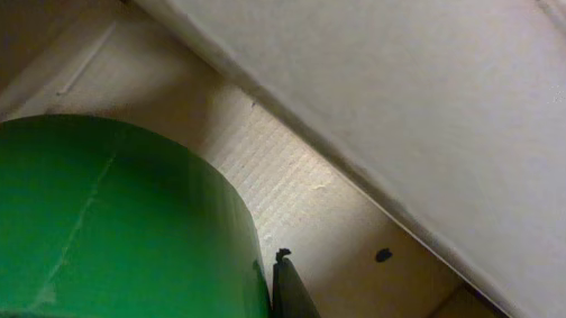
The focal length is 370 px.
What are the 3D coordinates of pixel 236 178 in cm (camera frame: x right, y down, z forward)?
(-1.9, 0.7, 14.4)

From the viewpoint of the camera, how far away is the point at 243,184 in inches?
5.72

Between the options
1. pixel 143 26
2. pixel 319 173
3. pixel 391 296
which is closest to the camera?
pixel 143 26

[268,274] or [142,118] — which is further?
[268,274]

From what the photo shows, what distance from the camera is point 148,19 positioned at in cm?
12.4

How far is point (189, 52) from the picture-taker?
12.9cm

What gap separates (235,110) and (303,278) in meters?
0.078

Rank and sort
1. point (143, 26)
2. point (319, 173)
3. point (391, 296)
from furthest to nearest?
point (391, 296) → point (319, 173) → point (143, 26)

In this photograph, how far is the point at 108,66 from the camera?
12.5 centimetres

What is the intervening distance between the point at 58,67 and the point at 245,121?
7.0 cm

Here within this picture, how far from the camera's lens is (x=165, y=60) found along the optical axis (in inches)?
5.05

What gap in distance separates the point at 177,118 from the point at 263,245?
0.205 ft

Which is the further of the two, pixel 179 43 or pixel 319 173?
pixel 319 173

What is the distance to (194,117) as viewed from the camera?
135 millimetres

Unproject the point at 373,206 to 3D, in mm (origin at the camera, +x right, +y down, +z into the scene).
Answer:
(38, 20, 157)

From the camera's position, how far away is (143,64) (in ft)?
0.418

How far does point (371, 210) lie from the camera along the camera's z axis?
157 mm

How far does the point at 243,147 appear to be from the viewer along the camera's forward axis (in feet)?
0.464

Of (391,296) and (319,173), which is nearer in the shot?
(319,173)

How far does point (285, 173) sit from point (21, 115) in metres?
0.101

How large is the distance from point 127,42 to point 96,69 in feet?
0.050

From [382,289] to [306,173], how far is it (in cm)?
6.6

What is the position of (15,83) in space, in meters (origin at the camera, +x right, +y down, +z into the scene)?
(-0.095, -0.027, 0.121)
